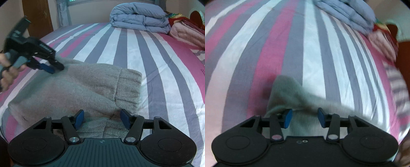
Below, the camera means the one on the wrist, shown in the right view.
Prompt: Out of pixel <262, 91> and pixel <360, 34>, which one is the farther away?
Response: Pixel <360, 34>.

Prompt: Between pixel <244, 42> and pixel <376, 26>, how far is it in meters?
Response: 0.925 m.

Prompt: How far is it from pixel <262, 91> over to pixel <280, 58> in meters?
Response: 0.076 m.

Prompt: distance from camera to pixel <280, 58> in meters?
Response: 0.182 m.

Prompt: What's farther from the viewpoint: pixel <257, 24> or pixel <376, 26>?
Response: Pixel <376, 26>.

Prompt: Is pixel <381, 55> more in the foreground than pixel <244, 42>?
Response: No.

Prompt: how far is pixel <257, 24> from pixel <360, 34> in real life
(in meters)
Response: 0.639 m.

